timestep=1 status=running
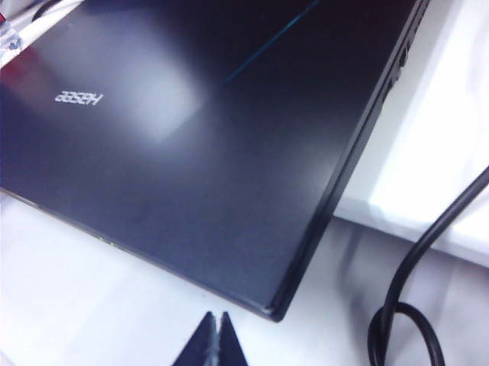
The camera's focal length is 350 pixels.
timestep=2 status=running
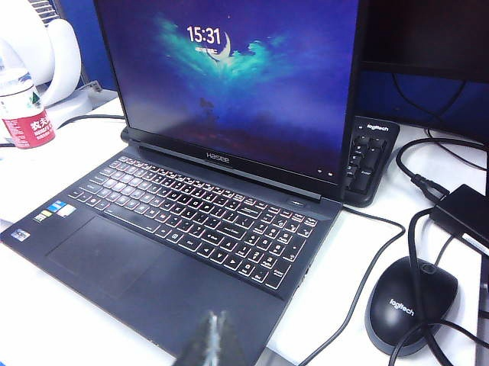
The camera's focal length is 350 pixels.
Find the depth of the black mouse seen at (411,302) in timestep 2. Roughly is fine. Approx. 29 cm.
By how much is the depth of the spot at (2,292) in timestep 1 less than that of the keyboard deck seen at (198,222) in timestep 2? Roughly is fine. 17 cm.
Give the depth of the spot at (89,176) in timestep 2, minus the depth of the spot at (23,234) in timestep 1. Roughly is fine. 24 cm.
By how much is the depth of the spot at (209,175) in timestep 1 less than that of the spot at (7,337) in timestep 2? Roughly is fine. 19 cm.
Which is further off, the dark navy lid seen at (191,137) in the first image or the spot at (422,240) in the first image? The dark navy lid seen at (191,137) in the first image.
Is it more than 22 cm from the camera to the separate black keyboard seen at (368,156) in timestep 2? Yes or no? Yes.
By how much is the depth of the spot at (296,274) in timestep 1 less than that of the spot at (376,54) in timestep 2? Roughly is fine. 32 cm.
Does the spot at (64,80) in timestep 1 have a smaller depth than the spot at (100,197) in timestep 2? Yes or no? Yes.
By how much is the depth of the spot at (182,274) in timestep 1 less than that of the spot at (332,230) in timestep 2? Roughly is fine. 29 cm.
